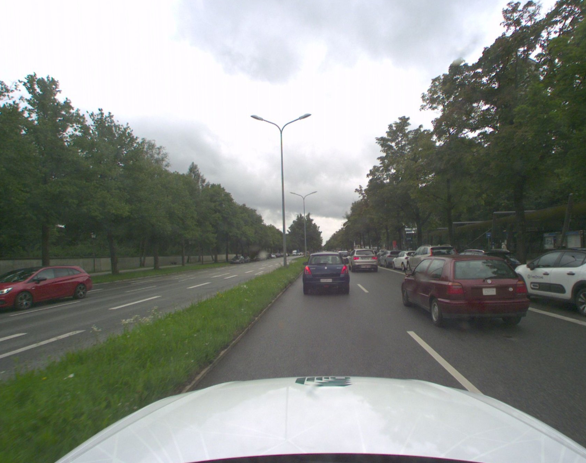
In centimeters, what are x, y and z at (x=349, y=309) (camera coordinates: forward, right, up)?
(860, 149, -201)

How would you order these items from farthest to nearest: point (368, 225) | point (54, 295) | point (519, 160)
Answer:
point (368, 225)
point (54, 295)
point (519, 160)

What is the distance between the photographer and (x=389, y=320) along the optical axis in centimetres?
707

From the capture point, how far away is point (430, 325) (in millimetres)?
6272

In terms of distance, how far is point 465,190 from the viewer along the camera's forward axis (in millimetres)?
21803

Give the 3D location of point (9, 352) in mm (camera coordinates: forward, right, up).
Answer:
(6158, -4903, -2095)

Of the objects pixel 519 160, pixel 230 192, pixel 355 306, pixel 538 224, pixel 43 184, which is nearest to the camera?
pixel 355 306

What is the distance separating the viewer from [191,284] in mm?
19630

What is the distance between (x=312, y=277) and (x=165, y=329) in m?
6.21

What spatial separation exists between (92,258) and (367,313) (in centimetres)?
4637

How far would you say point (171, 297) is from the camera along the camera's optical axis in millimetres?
13003

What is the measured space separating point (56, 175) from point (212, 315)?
74.3 feet

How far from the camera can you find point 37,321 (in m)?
9.44

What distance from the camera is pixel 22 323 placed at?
9.34 meters

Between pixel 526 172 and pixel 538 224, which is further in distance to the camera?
pixel 538 224

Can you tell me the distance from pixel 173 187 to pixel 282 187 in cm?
1980

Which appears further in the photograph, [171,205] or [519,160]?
[171,205]

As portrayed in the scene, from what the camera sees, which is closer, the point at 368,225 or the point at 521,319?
the point at 521,319

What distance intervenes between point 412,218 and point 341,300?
68.6 feet

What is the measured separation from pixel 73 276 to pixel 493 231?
3092cm

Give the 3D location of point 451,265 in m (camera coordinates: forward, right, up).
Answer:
(6.20, 3.05, -0.65)

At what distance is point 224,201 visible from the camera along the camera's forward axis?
61641 millimetres

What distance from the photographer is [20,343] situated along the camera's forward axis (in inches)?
266
